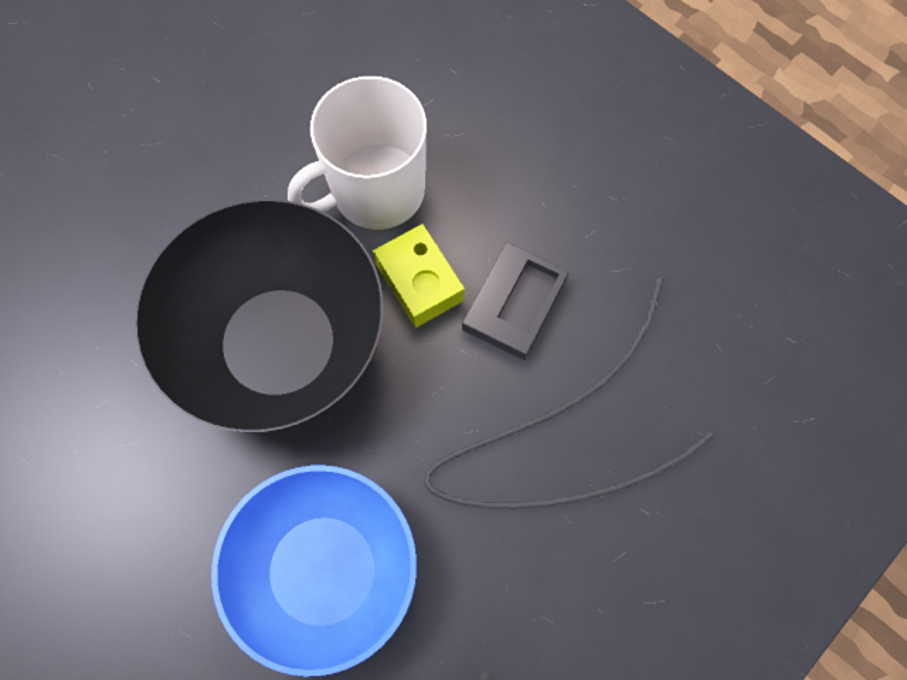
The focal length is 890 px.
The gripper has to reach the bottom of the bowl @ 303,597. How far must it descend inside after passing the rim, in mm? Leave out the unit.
38

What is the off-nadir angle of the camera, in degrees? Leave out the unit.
18

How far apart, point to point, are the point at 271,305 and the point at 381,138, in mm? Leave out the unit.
164

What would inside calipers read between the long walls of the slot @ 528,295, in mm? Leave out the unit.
27

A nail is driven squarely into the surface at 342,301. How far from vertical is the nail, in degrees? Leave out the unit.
50

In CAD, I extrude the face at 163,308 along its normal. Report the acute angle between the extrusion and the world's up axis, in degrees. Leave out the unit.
63

